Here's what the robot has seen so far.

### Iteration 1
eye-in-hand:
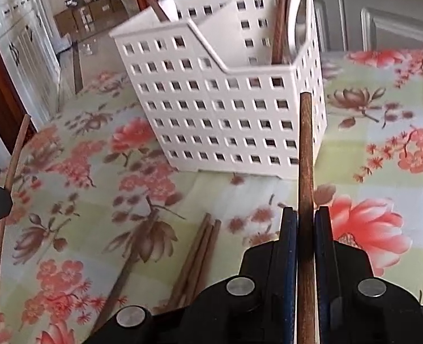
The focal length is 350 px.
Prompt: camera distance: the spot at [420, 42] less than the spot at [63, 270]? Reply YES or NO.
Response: NO

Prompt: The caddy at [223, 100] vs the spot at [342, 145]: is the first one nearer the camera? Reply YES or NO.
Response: YES

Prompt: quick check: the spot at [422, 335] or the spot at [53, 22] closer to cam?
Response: the spot at [422, 335]


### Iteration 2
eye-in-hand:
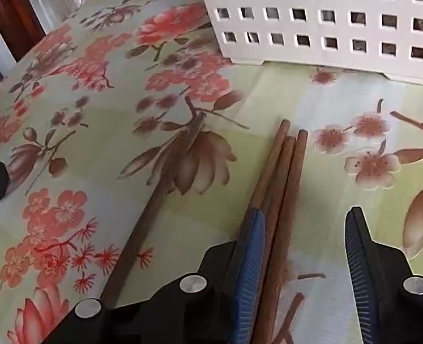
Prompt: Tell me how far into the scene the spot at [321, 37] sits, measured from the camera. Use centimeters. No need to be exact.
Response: roughly 18 centimeters

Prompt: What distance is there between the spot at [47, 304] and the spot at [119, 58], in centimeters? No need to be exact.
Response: roughly 22 centimeters


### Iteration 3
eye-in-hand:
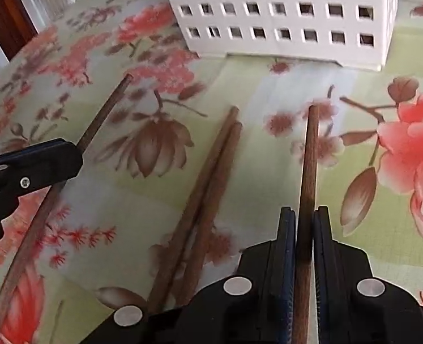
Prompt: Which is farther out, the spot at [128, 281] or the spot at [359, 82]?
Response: the spot at [359, 82]

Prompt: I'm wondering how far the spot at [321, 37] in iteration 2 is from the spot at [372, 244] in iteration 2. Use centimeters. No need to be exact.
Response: roughly 13 centimeters

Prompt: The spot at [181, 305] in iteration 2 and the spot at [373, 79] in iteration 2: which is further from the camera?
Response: the spot at [373, 79] in iteration 2

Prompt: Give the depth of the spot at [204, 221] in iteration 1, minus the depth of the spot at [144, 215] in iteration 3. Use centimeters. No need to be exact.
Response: 10 centimeters

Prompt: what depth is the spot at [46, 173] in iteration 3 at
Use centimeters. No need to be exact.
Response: roughly 16 centimeters

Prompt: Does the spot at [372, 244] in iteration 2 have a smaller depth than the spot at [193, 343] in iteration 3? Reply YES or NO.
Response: NO

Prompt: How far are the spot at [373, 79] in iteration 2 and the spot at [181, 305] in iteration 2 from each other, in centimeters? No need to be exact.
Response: roughly 17 centimeters

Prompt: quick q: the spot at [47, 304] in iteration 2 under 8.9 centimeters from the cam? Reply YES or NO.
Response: NO

